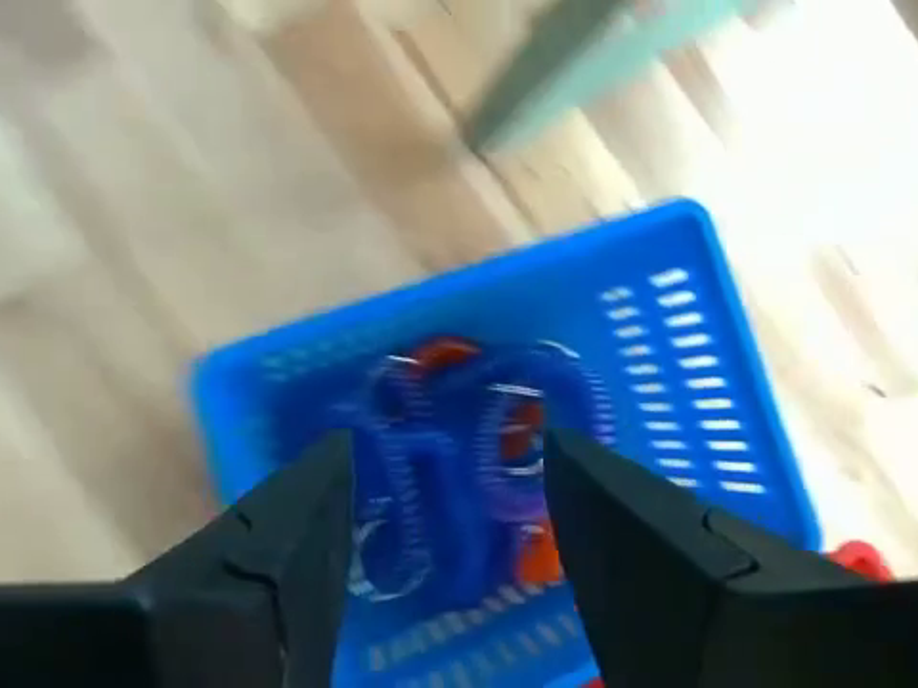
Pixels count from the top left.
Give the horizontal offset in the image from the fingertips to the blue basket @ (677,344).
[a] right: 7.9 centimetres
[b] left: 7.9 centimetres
a
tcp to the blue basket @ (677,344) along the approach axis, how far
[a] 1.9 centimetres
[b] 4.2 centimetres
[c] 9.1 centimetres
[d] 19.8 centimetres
c
